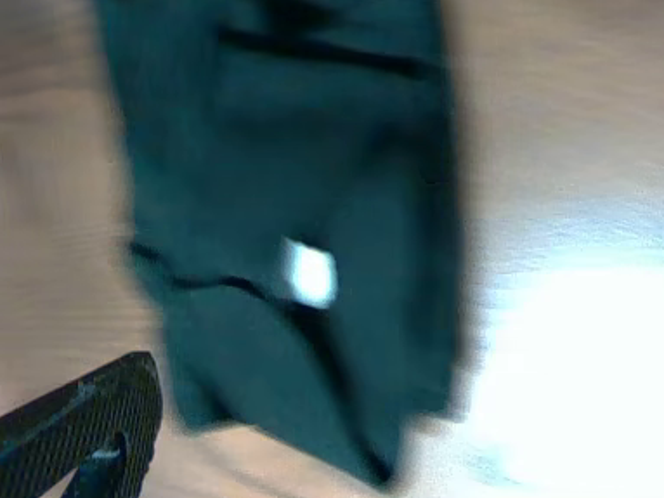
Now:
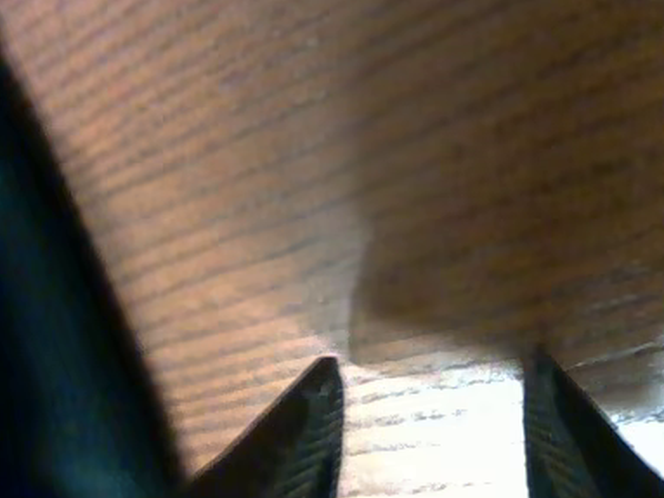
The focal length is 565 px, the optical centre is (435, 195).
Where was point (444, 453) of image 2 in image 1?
[657, 278]
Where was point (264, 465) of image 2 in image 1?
on the gripper
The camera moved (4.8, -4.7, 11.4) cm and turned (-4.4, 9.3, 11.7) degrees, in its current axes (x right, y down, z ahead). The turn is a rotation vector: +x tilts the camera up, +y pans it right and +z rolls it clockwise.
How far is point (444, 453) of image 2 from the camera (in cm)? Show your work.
In image 1: (657, 278)
Lens distortion: small
With the camera's turn undone = (657, 278) rotated by (4.4, -9.3, -11.7) degrees = (563, 196)
Disparity in y = 196 - 453 = -257 px
Pixels from centre = 196 - 195 = 1 px
Depth = (focal length · move down - pixels from centre · move ahead) / disparity = (565 · (-4.7) - 1 · 11.4) / (-257) = (-2655.5 - 11.4) / (-257) = -2666.9 / (-257) = 10.4 cm
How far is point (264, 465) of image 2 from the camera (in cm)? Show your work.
In image 1: it moves with the camera, so can't triangulate
Depth by eye ≈ 6.3 cm
